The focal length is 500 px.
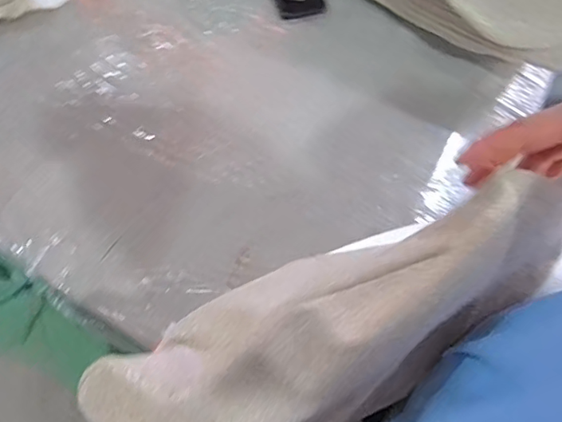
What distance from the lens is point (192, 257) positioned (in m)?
0.63

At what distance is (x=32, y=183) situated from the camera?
626 mm

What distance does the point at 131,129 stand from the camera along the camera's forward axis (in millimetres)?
683

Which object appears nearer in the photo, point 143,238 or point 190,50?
point 143,238

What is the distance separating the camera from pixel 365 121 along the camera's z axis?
2.453 feet

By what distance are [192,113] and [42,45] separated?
266 mm

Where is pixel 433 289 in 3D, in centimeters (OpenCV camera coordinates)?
(10.0, 5.1, 35.6)

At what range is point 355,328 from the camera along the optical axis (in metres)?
0.36

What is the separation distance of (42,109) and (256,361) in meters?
0.51

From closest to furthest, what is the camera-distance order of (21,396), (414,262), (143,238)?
(414,262)
(143,238)
(21,396)

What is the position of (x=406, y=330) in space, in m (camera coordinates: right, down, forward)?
(0.081, 0.078, 0.354)

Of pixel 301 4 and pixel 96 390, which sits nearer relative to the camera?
pixel 96 390

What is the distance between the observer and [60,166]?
64.0 centimetres

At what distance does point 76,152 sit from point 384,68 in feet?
1.56

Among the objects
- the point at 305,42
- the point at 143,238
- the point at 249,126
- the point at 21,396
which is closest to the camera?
the point at 143,238

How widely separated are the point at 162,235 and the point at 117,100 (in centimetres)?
21.7

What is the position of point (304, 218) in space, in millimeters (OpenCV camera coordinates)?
(29, 8, 681)

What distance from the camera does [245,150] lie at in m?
0.70

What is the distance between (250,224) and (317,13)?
0.38 meters

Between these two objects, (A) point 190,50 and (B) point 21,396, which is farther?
(B) point 21,396

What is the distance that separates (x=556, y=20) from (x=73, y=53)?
66.5 centimetres

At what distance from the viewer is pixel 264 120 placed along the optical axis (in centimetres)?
71.9

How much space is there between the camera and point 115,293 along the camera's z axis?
605 mm
